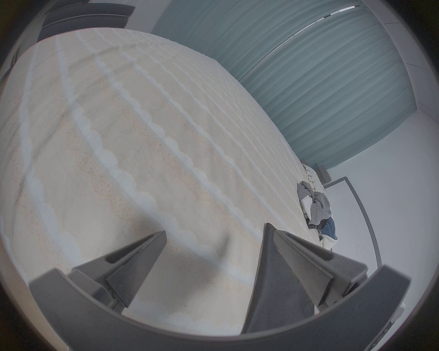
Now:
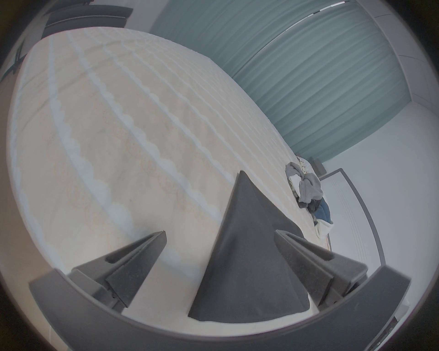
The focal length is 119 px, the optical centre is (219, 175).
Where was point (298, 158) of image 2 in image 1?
[305, 166]
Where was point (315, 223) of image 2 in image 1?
[321, 238]
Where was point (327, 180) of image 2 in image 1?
[331, 188]
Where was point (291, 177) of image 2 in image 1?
[303, 200]
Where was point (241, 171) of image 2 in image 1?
[268, 222]
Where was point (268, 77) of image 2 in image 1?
[276, 82]
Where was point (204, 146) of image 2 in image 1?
[236, 206]
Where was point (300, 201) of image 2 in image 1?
[310, 223]
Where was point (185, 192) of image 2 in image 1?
[228, 273]
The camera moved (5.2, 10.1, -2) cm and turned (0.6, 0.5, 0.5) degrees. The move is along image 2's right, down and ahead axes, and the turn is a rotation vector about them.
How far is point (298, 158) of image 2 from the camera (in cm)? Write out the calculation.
Match in image 1: (305, 166)
Lens distortion: too large to triangulate
Estimated depth ≈ 125.8 cm
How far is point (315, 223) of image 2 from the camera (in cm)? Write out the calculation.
Match in image 1: (321, 238)
Lens distortion: too large to triangulate
Estimated depth ≈ 54.9 cm
